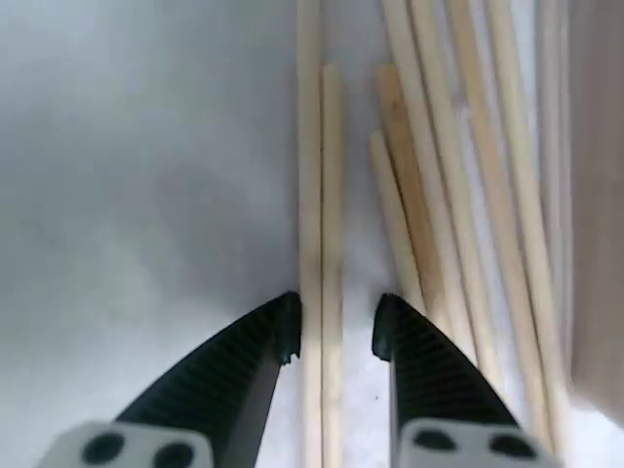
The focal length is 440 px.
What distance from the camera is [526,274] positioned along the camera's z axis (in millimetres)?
144

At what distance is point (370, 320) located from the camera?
0.14 metres

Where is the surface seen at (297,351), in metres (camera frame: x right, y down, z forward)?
(-0.007, 0.037, 0.138)

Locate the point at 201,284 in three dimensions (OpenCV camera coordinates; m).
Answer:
(-0.037, 0.016, 0.138)

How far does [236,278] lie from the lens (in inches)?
5.48

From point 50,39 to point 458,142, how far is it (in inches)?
4.64

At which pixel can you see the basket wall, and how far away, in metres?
(600, 195), 0.132 metres

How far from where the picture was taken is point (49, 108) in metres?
0.12

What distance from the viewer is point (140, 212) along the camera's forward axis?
0.13 m

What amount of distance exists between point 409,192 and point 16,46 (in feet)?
0.38

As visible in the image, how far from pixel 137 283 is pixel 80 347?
0.090 feet

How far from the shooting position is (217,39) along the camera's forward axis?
124 millimetres

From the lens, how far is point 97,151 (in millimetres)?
126

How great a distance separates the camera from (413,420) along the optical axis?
0.08 metres

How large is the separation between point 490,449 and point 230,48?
11.6 centimetres
